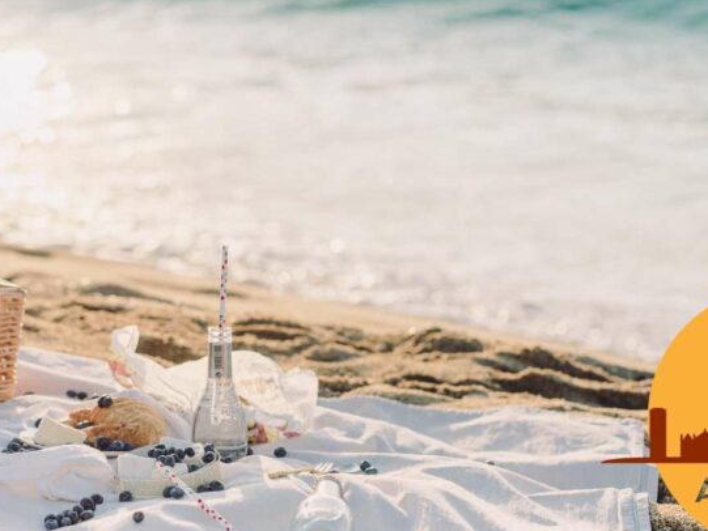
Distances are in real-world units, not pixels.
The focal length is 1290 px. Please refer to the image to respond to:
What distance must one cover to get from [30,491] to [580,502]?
141cm

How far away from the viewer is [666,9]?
43.4 feet

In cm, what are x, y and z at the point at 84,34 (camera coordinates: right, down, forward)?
(-289, -248, 1366)

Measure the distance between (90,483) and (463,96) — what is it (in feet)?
25.6

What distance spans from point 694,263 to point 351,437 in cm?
364

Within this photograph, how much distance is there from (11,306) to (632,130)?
657 centimetres

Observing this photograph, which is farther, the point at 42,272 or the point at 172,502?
the point at 42,272

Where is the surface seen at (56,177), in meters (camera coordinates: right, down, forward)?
(-1.95, -0.58, 8.37)

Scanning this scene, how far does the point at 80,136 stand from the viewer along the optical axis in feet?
30.6

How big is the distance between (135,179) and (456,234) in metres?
2.29

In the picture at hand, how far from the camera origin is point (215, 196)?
26.0ft

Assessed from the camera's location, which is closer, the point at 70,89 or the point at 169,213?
the point at 169,213

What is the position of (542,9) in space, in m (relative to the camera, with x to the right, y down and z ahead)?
(1.96, -2.67, 13.44)

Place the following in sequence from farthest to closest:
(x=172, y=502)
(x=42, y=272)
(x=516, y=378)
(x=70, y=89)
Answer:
1. (x=70, y=89)
2. (x=42, y=272)
3. (x=516, y=378)
4. (x=172, y=502)

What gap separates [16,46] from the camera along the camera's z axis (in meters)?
13.1

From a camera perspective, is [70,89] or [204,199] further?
[70,89]

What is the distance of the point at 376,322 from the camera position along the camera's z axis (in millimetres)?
5969

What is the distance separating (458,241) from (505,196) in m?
0.88

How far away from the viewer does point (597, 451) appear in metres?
3.80

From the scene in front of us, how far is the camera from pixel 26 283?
587 centimetres

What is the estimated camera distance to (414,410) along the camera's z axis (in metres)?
4.20

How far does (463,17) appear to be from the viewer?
13425mm

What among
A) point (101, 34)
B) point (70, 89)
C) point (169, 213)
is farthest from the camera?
point (101, 34)
